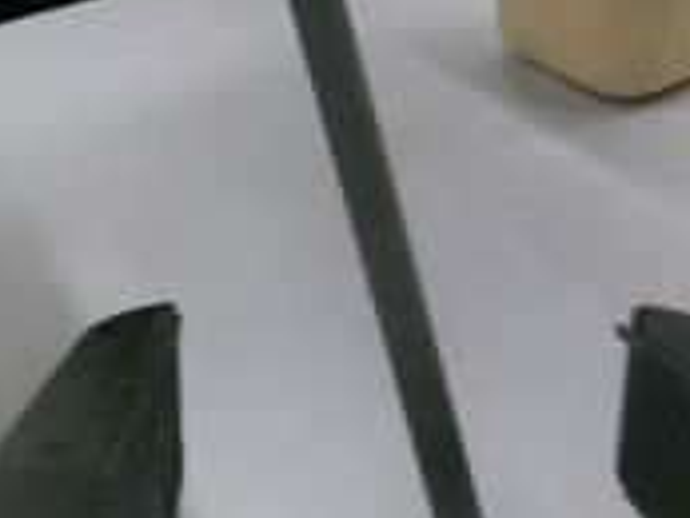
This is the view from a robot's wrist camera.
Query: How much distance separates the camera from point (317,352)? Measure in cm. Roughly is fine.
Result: Roughly 23 cm from the viewpoint.
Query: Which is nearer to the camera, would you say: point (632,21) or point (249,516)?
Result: The nearer one is point (249,516).
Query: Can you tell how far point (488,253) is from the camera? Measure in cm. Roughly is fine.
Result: Looks like 26 cm.
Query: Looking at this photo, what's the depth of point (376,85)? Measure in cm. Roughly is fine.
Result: Close to 35 cm.
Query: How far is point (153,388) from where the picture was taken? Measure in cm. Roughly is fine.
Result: Around 9 cm.
